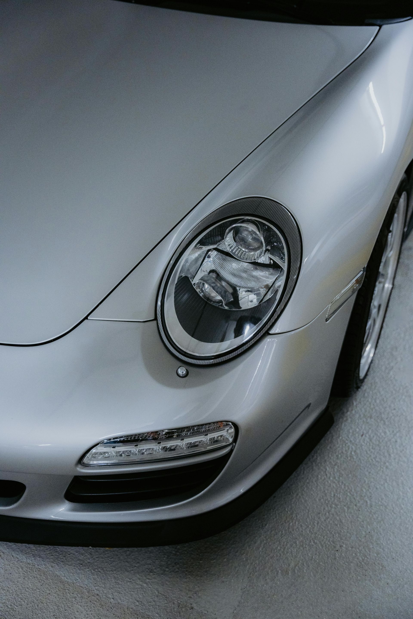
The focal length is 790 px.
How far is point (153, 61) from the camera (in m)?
1.781
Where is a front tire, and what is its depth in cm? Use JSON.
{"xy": [372, 300], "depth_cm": 184.7}
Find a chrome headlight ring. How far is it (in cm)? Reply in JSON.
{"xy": [225, 277], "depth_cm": 148.2}
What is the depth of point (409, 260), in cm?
241.5
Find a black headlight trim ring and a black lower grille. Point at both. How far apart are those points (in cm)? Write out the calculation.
Black headlight trim ring: pixel (215, 217), depth: about 152.1 cm
Black lower grille: pixel (146, 483), depth: about 146.6 cm
Difference across the image: about 51.5 cm
Depth difference = 152.1 - 146.6 = 5.5 cm
Total distance = sqrt(difference across the image^2 + depth difference^2) = sqrt(51.5^2 + 5.5^2) = 51.8 cm
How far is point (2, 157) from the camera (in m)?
1.681
